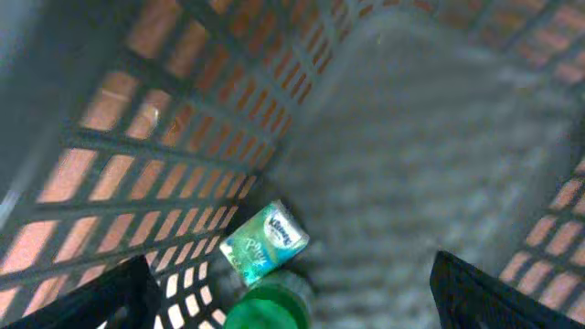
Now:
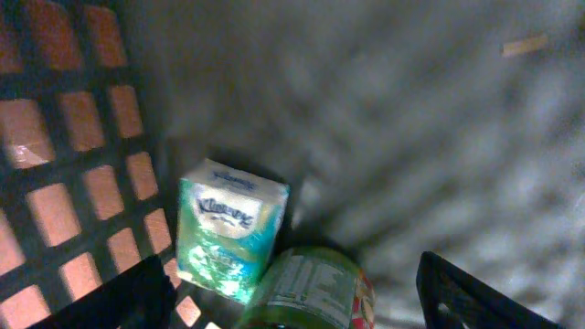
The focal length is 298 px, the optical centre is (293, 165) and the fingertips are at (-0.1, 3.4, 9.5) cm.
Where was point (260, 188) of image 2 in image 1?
[300, 231]
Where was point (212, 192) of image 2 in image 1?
[281, 218]
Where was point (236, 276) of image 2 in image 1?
[257, 265]
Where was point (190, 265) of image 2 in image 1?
[236, 245]
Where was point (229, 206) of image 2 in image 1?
[284, 230]
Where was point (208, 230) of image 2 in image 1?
[264, 234]
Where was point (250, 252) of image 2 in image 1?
[276, 257]
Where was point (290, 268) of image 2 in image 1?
[289, 278]
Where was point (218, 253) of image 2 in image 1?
[258, 248]
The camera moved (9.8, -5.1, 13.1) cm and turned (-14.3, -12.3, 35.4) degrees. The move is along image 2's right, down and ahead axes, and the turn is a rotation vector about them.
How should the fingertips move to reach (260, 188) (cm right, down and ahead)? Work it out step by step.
Match in image 1: (300, 231)
Lens distortion: small
Without the rotation = (300, 231) rotated by (14.3, 12.3, -35.4) degrees = (376, 125)
Disparity in x = 376 - 260 = 116 px
Pixels from centre = 376 - 293 = 83 px
Depth = (focal length * move right - pixels from centre * move ahead) / disparity = (298 * 9.8 - 83 * 13.1) / 116 = (2920.4 - 1087.3) / 116 = 1833.1 / 116 = 15.8 cm
Right of the camera = (x - centre x) * depth / focal length = (260 - 293) * 15.8 / 298 = -1.7 cm
Down from the camera = (y - centre y) * depth / focal length = (188 - 165) * 15.8 / 298 = 1.2 cm
From the fingertips = (right, down, depth) - fingertips = (-1.7, 1.2, 15.8) - (-0.1, 3.4, 9.5) = (-1.6, -2.2, 6.3) cm
Would the fingertips close on that exact spot? no
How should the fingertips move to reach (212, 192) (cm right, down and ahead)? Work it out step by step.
Match in image 1: (281, 218)
Lens distortion: small
Without the rotation = (281, 218) rotated by (14.3, 12.3, -35.4) degrees = (352, 125)
Disparity in x = 352 - 212 = 140 px
Pixels from centre = 352 - 293 = 59 px
Depth = (focal length * move right - pixels from centre * move ahead) / disparity = (298 * 9.8 - 59 * 13.1) / 140 = (2920.4 - 772.9) / 140 = 2147.5 / 140 = 15.3 cm
Right of the camera = (x - centre x) * depth / focal length = (212 - 293) * 15.3 / 298 = -4.2 cm
Down from the camera = (y - centre y) * depth / focal length = (192 - 165) * 15.3 / 298 = 1.4 cm
From the fingertips = (right, down, depth) - fingertips = (-4.2, 1.4, 15.3) - (-0.1, 3.4, 9.5) = (-4.1, -2.0, 5.8) cm
Would the fingertips close on that exact spot? no
